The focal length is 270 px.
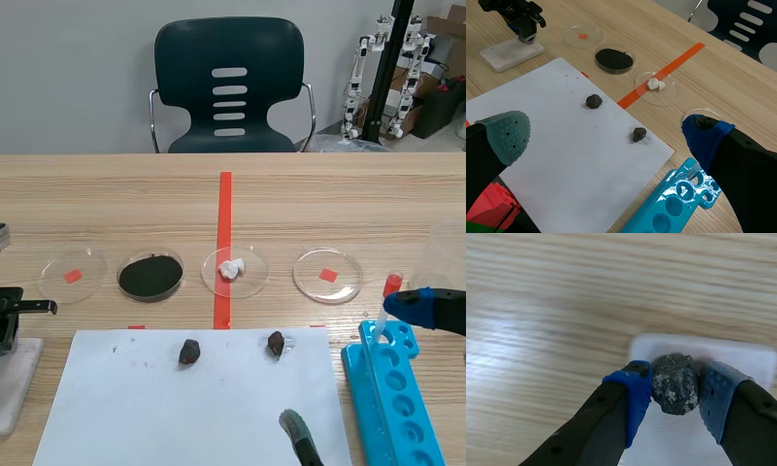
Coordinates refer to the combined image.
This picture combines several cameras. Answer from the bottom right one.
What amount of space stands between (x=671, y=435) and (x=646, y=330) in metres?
0.054

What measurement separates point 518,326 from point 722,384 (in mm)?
99

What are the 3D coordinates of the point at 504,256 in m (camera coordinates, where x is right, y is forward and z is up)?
(-0.049, 0.123, 0.039)

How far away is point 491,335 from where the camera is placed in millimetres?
142

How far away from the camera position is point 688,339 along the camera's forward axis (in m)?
0.121

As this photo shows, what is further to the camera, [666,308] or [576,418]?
[666,308]

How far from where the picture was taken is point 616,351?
5.23 inches

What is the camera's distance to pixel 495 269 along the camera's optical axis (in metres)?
0.127

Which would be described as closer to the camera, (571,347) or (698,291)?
(698,291)

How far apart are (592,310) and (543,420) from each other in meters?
0.077

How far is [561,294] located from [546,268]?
0.040 feet

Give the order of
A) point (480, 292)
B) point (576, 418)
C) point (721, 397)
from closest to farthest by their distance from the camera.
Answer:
1. point (576, 418)
2. point (721, 397)
3. point (480, 292)

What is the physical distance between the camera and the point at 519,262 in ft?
0.404

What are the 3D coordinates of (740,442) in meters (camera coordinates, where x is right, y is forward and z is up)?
(0.046, 0.100, -0.036)

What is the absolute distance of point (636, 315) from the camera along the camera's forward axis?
12.3 centimetres

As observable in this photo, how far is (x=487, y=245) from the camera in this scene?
12.3 centimetres

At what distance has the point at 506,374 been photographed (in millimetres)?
152
